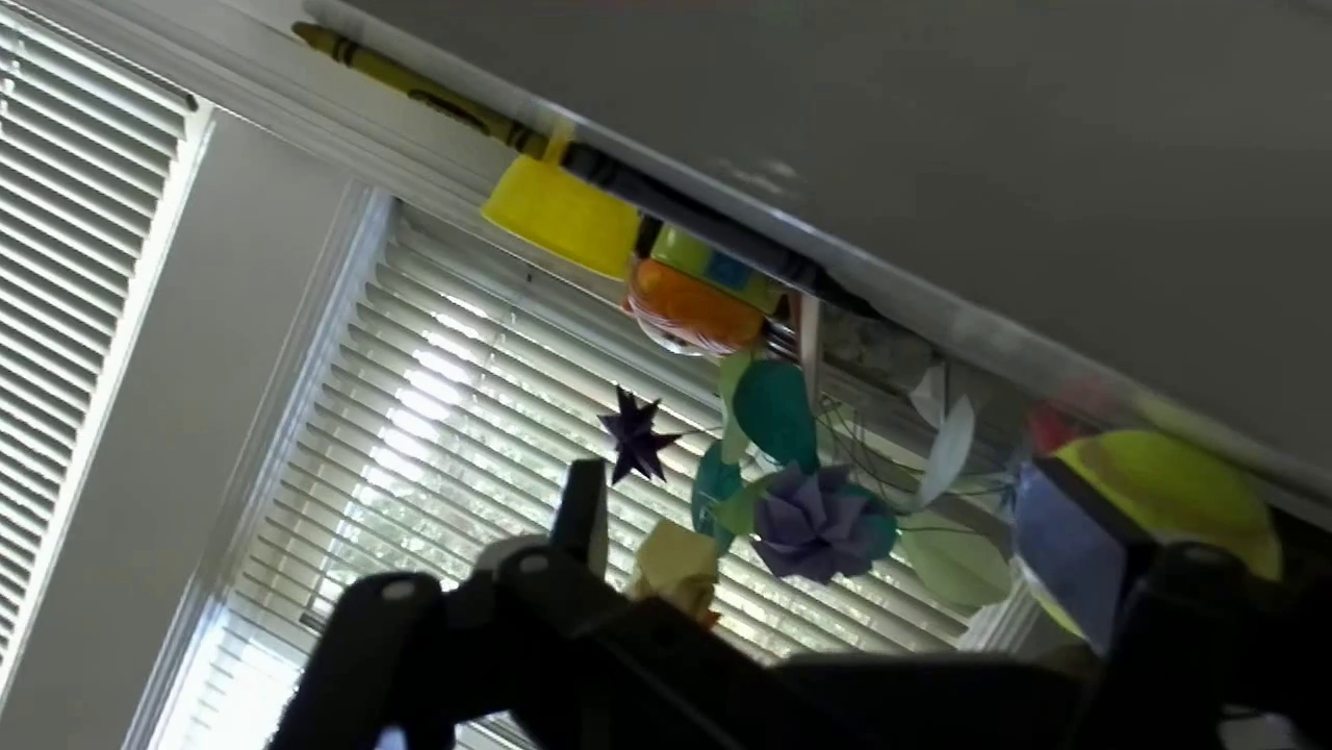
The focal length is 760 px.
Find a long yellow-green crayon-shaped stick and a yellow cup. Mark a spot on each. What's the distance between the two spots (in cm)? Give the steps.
Long yellow-green crayon-shaped stick: at (321, 38), depth: about 21.9 cm
Yellow cup: at (543, 206), depth: about 26.6 cm
Difference across the image: about 6.8 cm
Depth difference = 26.6 - 21.9 = 4.7 cm
Distance = sqrt(difference across the image^2 + depth difference^2) = sqrt(6.8^2 + 4.7^2) = 8.3 cm
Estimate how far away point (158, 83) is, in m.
0.63
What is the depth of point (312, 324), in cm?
63.0
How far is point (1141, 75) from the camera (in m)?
0.12
